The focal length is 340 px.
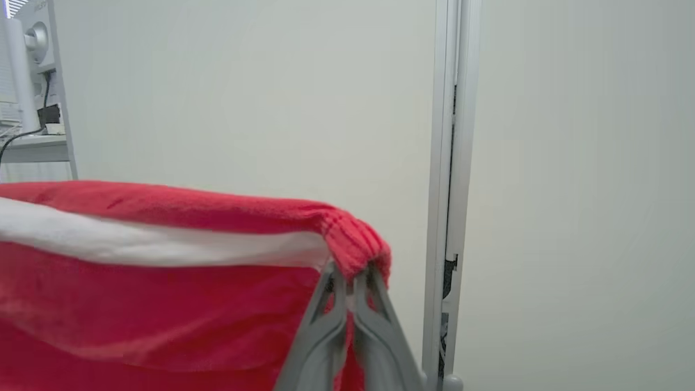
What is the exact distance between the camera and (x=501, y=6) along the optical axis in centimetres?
52.9

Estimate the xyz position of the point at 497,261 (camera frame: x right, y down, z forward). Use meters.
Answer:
(0.252, 0.111, 0.578)

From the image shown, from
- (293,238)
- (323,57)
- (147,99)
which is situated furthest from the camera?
(147,99)

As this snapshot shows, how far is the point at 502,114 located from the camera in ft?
1.797

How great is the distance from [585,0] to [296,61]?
463 mm

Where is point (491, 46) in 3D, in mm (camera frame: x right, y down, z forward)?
(222, -230, 542)

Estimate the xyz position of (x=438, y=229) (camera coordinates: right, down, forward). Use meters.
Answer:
(0.159, 0.061, 0.602)

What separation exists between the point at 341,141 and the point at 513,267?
369 millimetres

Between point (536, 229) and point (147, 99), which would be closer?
point (536, 229)

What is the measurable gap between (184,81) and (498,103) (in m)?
0.638

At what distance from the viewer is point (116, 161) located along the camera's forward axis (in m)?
0.859

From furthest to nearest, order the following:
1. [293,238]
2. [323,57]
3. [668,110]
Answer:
1. [323,57]
2. [668,110]
3. [293,238]

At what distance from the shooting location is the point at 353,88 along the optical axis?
62.2 centimetres

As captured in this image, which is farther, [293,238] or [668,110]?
[668,110]

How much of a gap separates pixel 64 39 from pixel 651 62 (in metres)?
1.219

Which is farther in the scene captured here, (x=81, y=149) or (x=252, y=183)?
(x=81, y=149)

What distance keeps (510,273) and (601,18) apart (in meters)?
0.399

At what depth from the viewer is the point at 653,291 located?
1.632ft

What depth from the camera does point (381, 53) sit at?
59.7cm

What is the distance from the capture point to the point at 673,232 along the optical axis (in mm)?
480

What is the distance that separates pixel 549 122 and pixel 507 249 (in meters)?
0.209

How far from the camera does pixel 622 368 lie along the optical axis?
1.715 ft

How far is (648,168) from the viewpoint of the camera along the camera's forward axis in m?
0.483
